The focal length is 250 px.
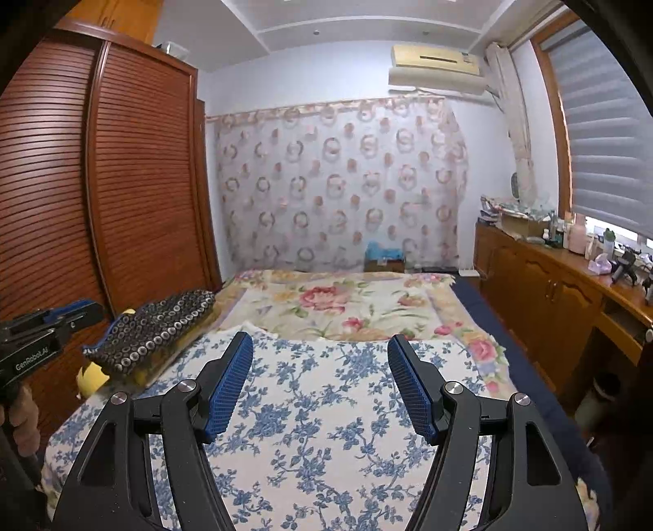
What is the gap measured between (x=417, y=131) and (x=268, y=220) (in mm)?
1545

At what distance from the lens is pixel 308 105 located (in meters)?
1.843

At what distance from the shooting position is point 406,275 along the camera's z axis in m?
1.491

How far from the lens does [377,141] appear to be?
6.156ft

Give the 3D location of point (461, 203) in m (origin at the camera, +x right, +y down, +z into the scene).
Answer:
(1.265, -0.597, 1.937)

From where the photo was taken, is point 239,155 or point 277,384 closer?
point 277,384

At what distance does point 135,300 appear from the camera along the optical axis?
2.790 feet

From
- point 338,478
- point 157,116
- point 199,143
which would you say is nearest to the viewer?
point 338,478

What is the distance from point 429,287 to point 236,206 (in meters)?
1.810

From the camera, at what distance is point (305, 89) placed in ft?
5.902

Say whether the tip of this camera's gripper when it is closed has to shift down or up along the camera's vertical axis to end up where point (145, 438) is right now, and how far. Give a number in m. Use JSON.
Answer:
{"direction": "down", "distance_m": 0.018}

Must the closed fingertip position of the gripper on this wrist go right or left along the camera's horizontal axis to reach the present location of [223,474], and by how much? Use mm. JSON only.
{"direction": "left", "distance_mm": 119}

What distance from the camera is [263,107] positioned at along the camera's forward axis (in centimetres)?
189.7

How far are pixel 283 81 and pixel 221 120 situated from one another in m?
0.688

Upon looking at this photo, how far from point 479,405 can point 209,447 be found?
0.335 metres

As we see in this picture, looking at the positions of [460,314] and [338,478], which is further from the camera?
[460,314]

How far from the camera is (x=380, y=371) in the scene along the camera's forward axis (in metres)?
0.390

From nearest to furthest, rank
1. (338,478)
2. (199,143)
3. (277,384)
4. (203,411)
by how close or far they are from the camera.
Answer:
(203,411)
(338,478)
(277,384)
(199,143)

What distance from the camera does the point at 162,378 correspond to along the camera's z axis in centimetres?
37.0

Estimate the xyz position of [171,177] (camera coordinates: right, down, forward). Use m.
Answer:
(-0.758, -0.472, 1.052)

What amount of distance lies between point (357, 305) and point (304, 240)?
116.9 cm

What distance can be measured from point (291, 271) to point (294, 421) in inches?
53.22

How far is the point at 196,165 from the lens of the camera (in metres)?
1.232

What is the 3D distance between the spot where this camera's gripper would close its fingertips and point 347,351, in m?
0.345

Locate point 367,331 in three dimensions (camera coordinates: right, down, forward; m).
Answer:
(0.188, 0.243, 0.980)

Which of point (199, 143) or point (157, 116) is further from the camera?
point (199, 143)

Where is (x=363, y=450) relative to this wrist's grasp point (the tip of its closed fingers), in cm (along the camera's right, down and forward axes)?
(5.2, 18.6, 12.0)
